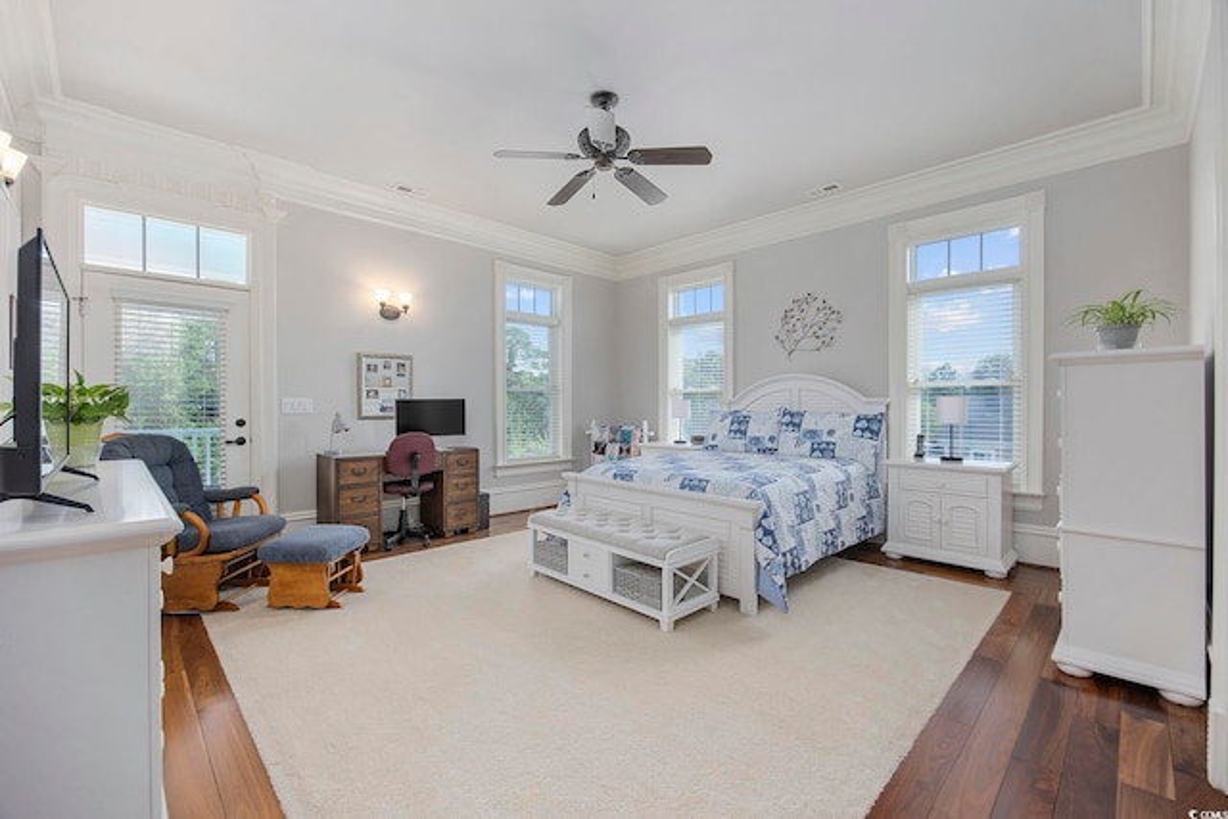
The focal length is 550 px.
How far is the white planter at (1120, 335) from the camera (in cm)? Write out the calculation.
Endpoints: (1095, 331), (1140, 331)
Physical size ≈ 19.9 cm
Apparent size = 1140 - 1095 = 45 px
Distance = focal length × physical size / apparent size = 550 × 19.9 / 45 = 243.2 cm
